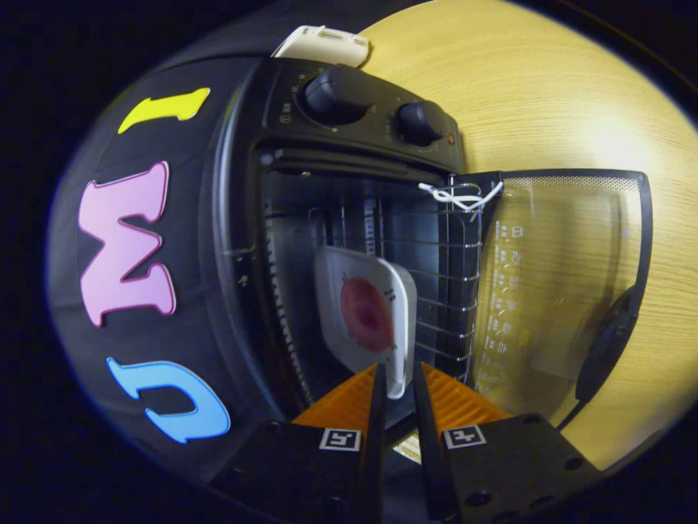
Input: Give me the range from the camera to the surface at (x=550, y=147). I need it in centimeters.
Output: 11.6 centimeters
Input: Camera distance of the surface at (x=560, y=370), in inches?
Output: 5.2 inches
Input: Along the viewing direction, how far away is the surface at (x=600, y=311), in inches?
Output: 4.0 inches
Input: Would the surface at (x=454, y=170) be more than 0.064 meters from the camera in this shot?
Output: yep
